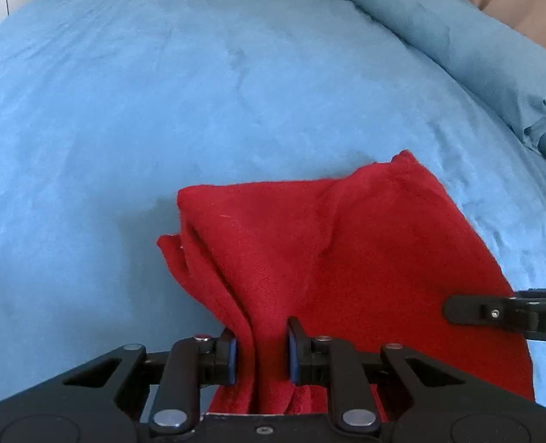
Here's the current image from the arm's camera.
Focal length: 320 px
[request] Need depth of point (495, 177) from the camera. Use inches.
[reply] 14.5
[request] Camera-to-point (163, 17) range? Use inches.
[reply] 22.3
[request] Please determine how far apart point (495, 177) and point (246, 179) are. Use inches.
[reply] 13.7
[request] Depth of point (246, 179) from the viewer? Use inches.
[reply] 11.2
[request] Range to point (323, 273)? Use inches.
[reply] 7.8
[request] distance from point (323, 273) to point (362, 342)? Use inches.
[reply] 2.0
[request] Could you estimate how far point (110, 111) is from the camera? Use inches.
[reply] 12.6
